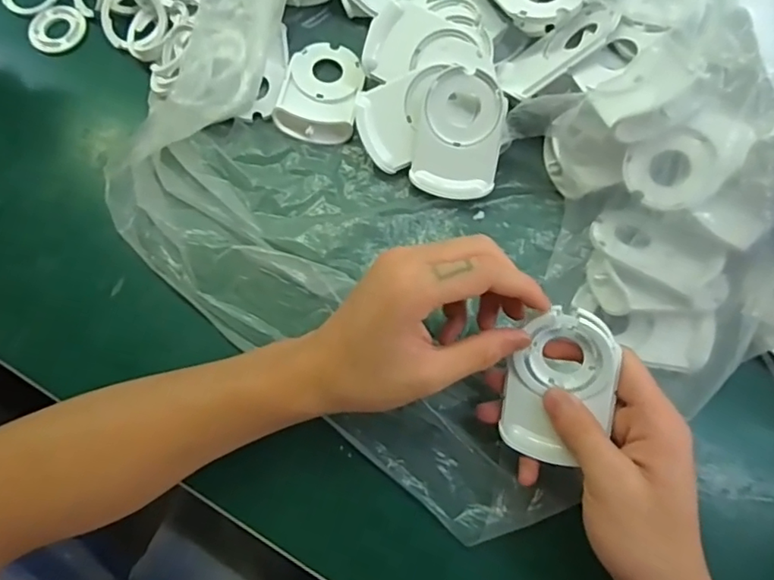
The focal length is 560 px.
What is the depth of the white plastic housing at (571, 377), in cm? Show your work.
Endpoints: (573, 308), (550, 464)
True size ~ 8.4 cm
Size in the image = sqrt((573 - 550)**2 + (464 - 308)**2) = 158 px
Depth = focal length * true size / size in the image = 560 * 8.4 / 158 = 29.8 cm
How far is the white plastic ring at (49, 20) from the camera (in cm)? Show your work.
Endpoints: (28, 29), (86, 29)
True size ~ 4.7 cm
Size in the image = 86 - 28 = 58 px
Depth = focal length * true size / size in the image = 560 * 4.7 / 58 = 45.4 cm
